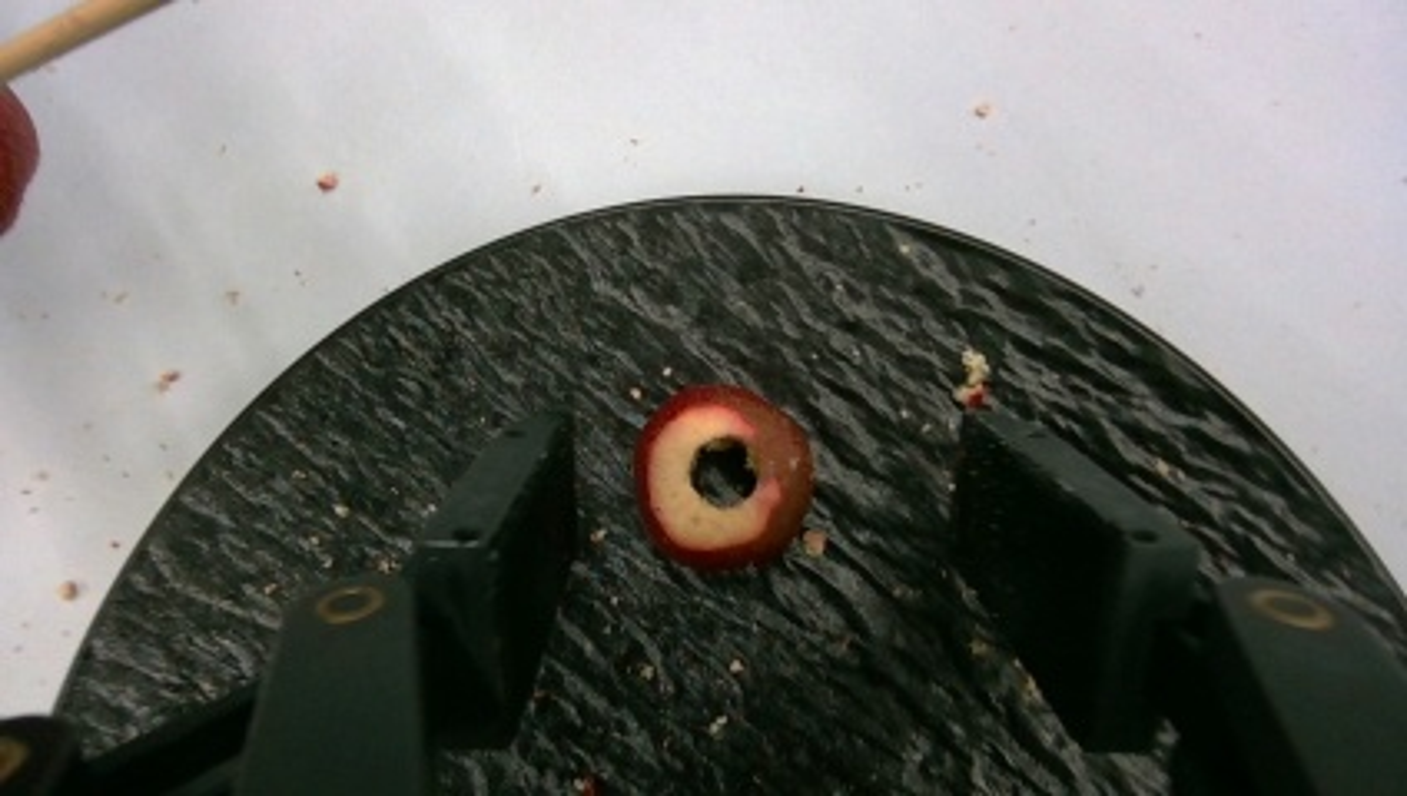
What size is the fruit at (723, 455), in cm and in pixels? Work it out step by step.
Actual span ≈ 2.8 cm
Edge pixels: (723, 386), (723, 568)
Span in the image = 568 - 386 = 182 px
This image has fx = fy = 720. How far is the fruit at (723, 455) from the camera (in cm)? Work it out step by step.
Distance = focal length × actual span / span in the image = 720 × 2.8 / 182 = 11.1 cm
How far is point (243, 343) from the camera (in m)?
0.152
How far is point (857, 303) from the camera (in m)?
0.124
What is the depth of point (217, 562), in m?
0.120
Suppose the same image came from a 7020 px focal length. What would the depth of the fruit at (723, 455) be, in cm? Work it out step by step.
Distance = focal length × actual span / span in the image = 7020 × 2.8 / 182 = 108.0 cm
